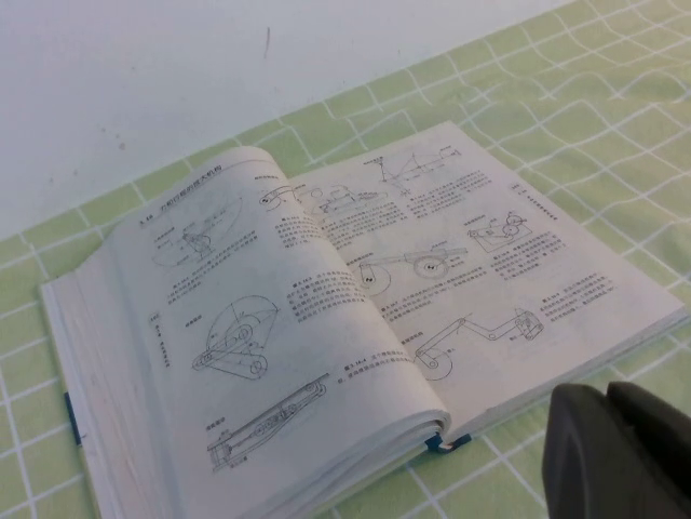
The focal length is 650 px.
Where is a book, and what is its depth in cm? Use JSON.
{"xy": [270, 335], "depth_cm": 40.9}
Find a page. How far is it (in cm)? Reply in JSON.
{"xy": [502, 297], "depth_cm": 44.8}
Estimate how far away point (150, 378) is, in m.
0.43
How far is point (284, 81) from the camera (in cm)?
63.9
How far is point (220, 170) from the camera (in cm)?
52.4
